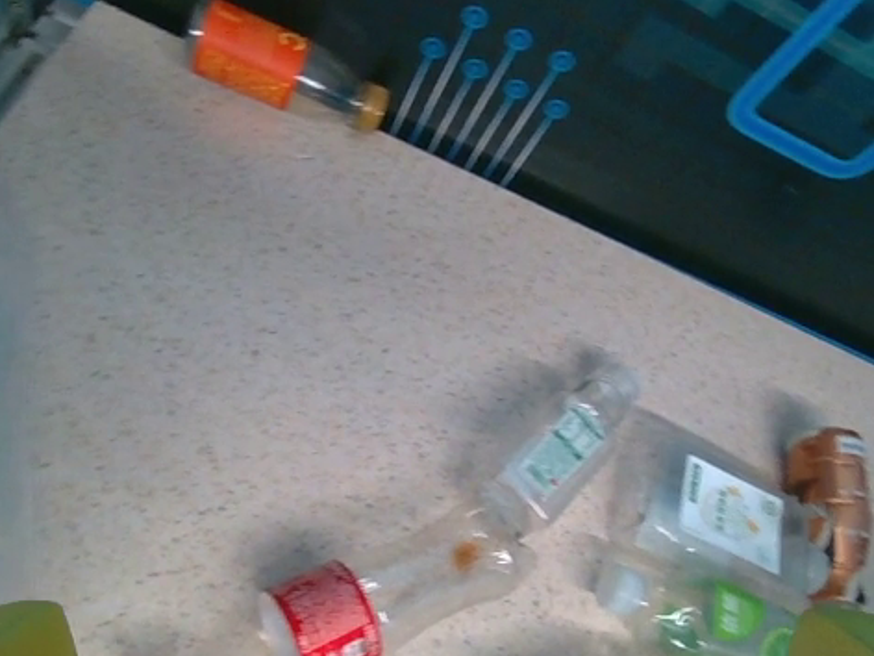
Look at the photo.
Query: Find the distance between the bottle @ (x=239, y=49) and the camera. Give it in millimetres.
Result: 533 mm
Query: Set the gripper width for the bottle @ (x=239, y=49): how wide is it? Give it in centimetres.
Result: 5.7 cm
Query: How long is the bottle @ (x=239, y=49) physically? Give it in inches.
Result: 6.2 in
